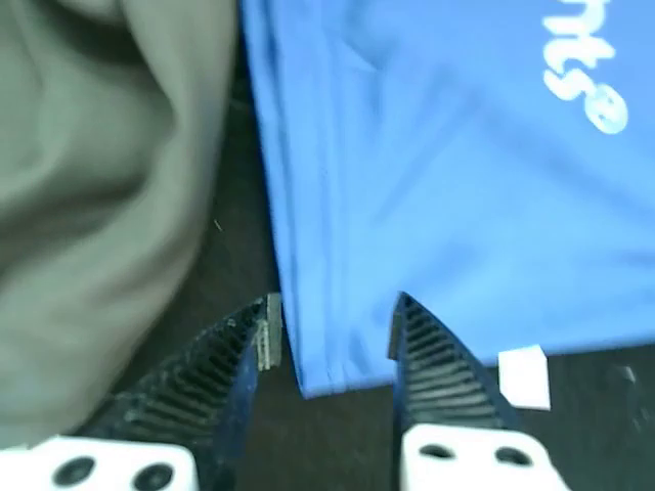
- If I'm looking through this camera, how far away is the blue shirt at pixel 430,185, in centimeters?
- Around 18.8 cm.
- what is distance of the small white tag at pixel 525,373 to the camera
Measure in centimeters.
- Around 19.7 cm.
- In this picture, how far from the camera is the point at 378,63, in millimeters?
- Around 178 mm.
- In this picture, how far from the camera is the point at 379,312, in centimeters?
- Around 18.7 cm.
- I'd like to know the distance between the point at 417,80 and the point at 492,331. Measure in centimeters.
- Around 10.9 cm.
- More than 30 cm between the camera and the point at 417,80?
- No.
